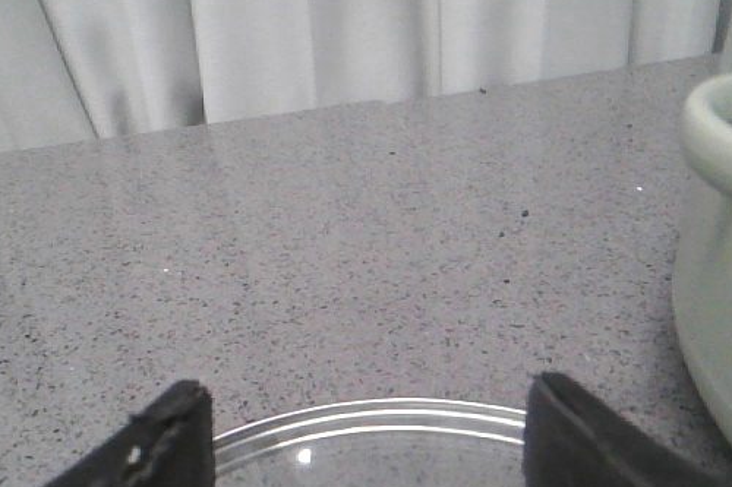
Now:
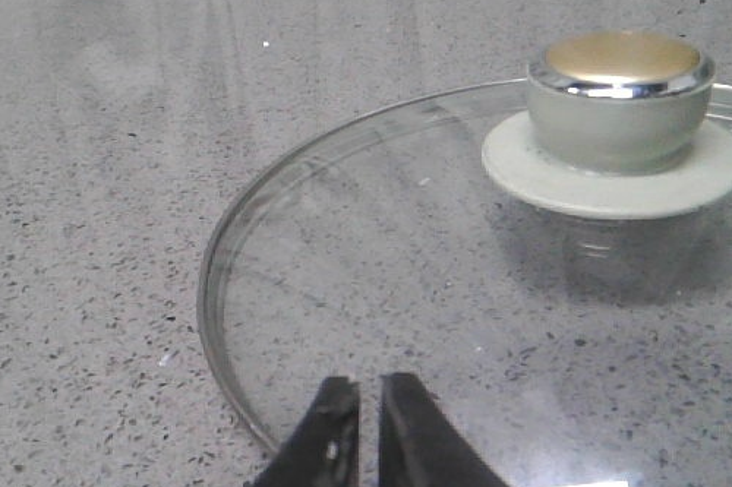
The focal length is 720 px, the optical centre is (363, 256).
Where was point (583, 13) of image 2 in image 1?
[396, 237]
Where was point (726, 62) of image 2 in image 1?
[559, 333]
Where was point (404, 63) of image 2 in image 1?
[176, 342]
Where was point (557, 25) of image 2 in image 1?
[366, 260]
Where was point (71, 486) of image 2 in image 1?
out of view
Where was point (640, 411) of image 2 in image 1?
out of view
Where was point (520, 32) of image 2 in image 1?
[323, 275]
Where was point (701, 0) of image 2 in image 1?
[524, 212]
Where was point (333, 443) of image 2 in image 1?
on the gripper
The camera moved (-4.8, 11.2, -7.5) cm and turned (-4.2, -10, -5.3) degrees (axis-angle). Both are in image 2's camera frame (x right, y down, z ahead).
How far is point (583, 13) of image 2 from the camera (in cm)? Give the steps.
Match in image 1: (396, 237)
Lens distortion: small
Without the rotation = (396, 237) rotated by (4.2, 10, 5.3) degrees = (529, 192)
Parallax in y = 192 - 13 = 179 px
Pixels from centre = 192 - 256 = -64 px
Depth = (focal length * move down - pixels from centre * move ahead) / parallax = (720 * 11.2 - (-64) * (-7.5)) / 179 = (8064 - 480) / 179 = 7584 / 179 = 42.4 cm
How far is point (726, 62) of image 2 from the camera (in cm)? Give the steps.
Match in image 1: (559, 333)
Lens distortion: small
Without the rotation = (559, 333) rotated by (4.2, 10, 5.3) degrees = (694, 308)
Parallax in y = 308 - 62 = 246 px
Pixels from centre = 308 - 256 = 52 px
Depth = (focal length * move down - pixels from centre * move ahead) / parallax = (720 * 11.2 - 52 * (-7.5)) / 246 = (8064 - (-390)) / 246 = 8454 / 246 = 34.4 cm
